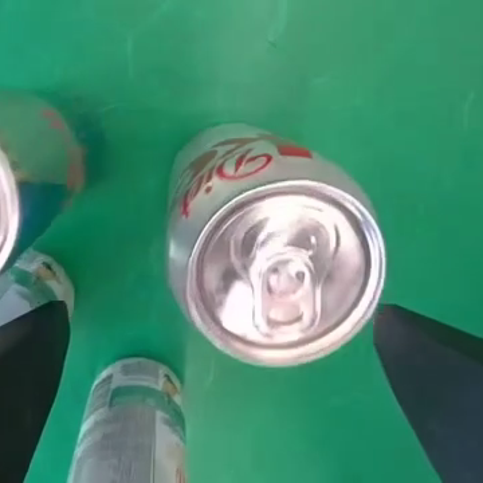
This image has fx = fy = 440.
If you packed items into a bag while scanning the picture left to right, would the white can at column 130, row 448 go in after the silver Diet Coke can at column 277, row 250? no
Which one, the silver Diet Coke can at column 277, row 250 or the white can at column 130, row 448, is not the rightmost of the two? the white can
